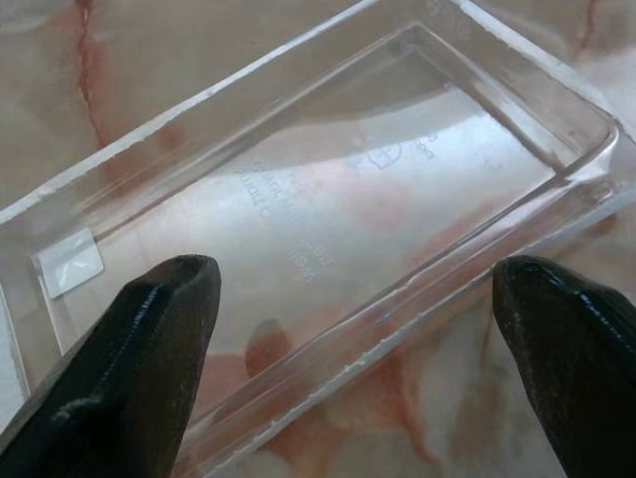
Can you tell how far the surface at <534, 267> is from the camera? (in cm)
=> 8.6 cm
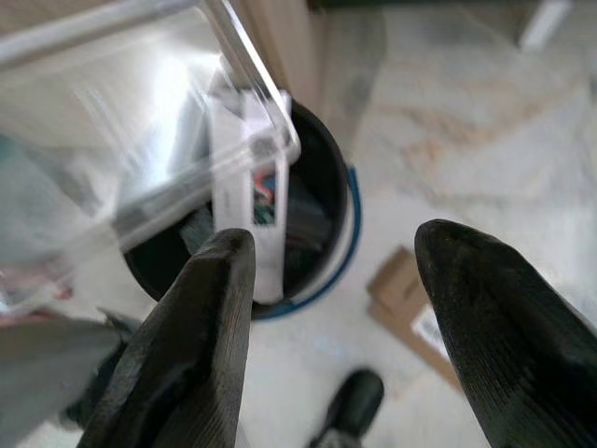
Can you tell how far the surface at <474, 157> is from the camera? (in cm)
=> 68.5 cm
